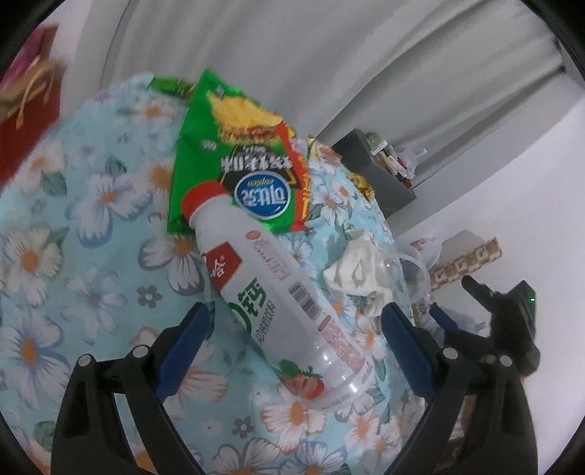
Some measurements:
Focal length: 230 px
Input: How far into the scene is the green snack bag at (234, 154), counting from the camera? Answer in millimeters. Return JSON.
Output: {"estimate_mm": 234}
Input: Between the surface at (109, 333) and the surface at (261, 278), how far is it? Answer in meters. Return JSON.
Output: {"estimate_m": 0.111}
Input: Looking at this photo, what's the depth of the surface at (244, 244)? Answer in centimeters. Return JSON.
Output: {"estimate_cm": 13.9}
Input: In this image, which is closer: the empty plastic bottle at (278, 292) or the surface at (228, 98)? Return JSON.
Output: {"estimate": "empty plastic bottle at (278, 292)"}
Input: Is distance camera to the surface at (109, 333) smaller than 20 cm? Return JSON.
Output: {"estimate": true}
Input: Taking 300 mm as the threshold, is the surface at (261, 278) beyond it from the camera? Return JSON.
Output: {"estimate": false}
